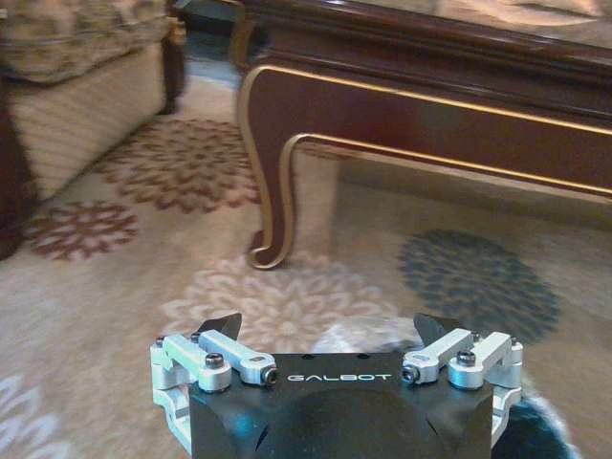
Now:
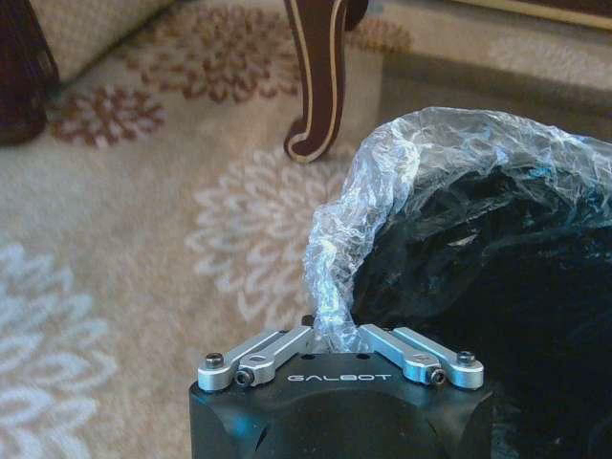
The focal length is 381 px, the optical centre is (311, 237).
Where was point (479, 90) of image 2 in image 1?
[421, 194]
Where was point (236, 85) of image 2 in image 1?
[205, 195]
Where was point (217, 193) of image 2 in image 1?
[184, 304]
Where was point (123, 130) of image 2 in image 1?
[98, 243]
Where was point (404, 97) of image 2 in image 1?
[355, 202]
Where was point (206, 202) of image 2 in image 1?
[173, 313]
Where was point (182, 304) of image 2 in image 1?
[145, 420]
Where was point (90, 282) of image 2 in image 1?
[55, 402]
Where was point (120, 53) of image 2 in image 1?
[99, 168]
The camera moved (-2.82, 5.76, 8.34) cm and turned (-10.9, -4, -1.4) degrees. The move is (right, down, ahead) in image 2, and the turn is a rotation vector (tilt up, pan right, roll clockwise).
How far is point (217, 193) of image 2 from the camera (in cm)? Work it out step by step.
Match in image 1: (184, 304)
Lens distortion: small
Corrected for the turn = (184, 304) rotated by (10.9, 4, 1.4) degrees = (214, 228)
Shift in y = 228 − 193 = 35 px
Pixels from centre = 228 − 237 = -9 px
Depth = (focal length × move down − pixels from centre × move ahead) ÷ shift = (381 × 5.76 − (-9) × 8.34) ÷ 35 = (2194.56 − (-75.06)) ÷ 35 = 2269.62 ÷ 35 = 64.8 cm
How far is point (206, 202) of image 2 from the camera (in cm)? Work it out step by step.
Match in image 1: (173, 313)
Lens distortion: small
Corrected for the turn = (173, 313) rotated by (10.9, 4, 1.4) degrees = (204, 236)
Shift in y = 236 − 202 = 34 px
Pixels from centre = 236 − 237 = -1 px
Depth = (focal length × move down − pixels from centre × move ahead) ÷ shift = (381 × 5.76 − (-1) × 8.34) ÷ 34 = (2194.56 − (-8.34)) ÷ 34 = 2202.9 ÷ 34 = 64.8 cm
